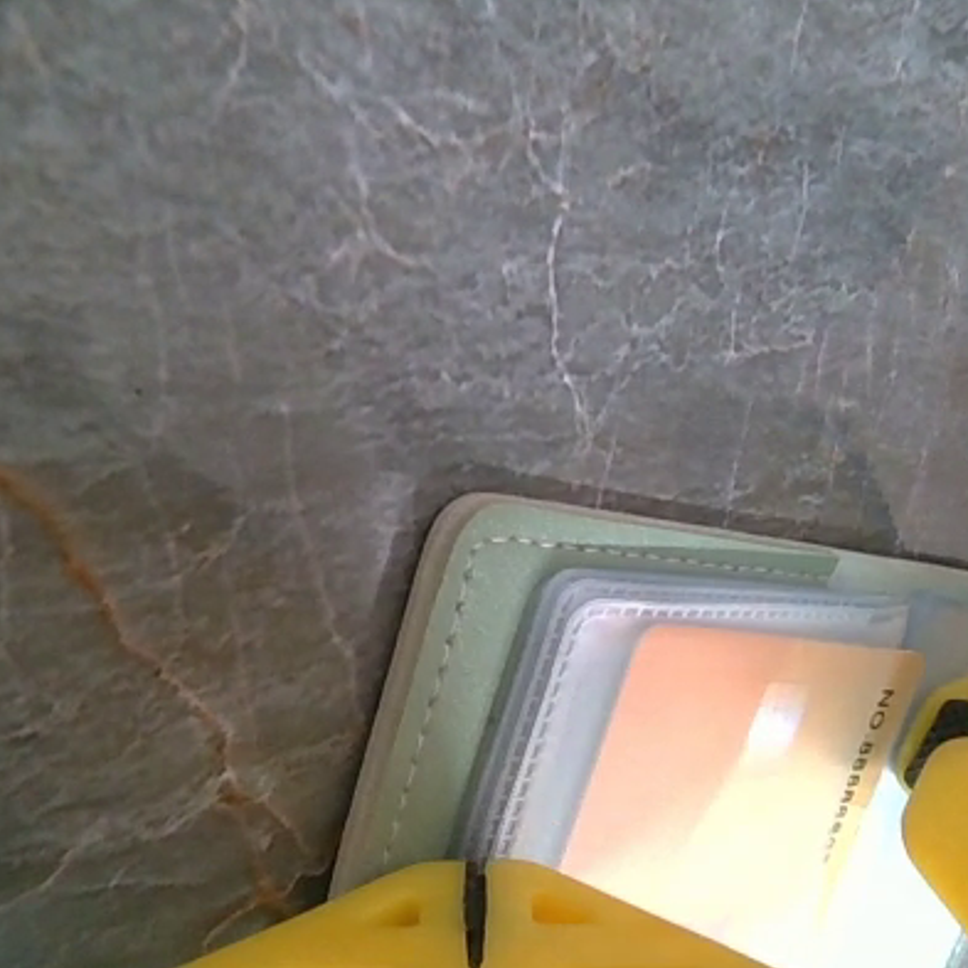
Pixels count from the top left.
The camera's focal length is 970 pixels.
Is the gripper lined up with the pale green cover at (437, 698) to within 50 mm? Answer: Yes.
